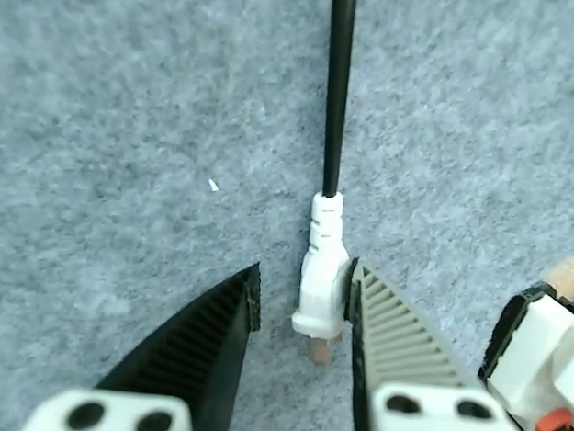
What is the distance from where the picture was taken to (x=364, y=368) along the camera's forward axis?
85 mm

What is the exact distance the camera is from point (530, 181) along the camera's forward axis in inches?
5.61

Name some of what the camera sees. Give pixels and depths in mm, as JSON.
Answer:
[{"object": "grey counter", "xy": [100, 131], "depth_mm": 89}]

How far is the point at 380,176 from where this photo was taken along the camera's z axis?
0.391ft

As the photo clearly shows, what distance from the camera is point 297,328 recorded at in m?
0.128

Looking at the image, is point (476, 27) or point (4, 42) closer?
point (4, 42)

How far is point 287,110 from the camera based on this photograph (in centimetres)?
10.0

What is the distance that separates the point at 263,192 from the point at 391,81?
0.142 ft

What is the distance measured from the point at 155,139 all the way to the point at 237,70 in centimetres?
2.4

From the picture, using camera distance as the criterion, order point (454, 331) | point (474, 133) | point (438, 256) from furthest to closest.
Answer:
point (454, 331), point (438, 256), point (474, 133)

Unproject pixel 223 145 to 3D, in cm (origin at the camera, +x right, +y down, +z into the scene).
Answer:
(-1.5, -1.7, 9.9)

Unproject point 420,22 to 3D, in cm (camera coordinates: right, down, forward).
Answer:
(3.2, -4.7, 10.1)

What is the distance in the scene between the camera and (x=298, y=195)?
4.47 inches

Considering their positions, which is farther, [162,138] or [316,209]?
[316,209]

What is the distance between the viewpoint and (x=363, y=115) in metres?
0.108

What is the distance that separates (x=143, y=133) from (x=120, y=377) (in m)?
0.051

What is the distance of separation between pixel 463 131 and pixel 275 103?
59 mm

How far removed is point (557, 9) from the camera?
0.112 meters
